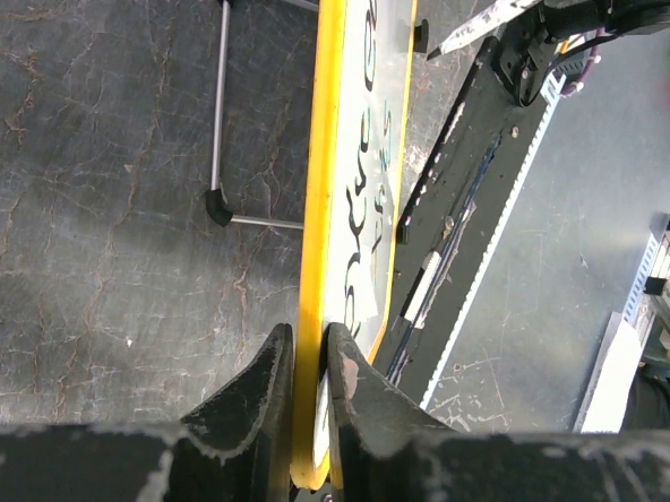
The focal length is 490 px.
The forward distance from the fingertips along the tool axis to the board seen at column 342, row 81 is 3 centimetres.
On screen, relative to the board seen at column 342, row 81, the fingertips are lower.
